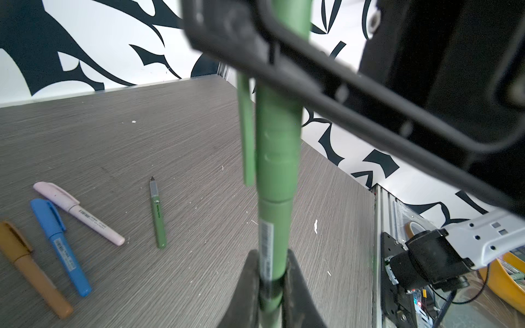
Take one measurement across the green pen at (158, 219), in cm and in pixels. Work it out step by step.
Actual size ≈ 12.5 cm
Endpoints: (152, 176), (162, 248)
Apparent size = sqrt((162 - 152)^2 + (248 - 176)^2) = 73 px
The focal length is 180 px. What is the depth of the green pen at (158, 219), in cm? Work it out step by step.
Distance from the camera = focal length * actual size / apparent size = 180 * 12.5 / 73 = 30.8 cm
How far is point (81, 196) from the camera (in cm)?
27.1
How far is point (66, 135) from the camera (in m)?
0.321
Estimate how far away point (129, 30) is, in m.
0.432
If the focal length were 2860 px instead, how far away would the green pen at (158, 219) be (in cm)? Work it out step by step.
Distance from the camera = focal length * actual size / apparent size = 2860 * 12.5 / 73 = 489.7 cm
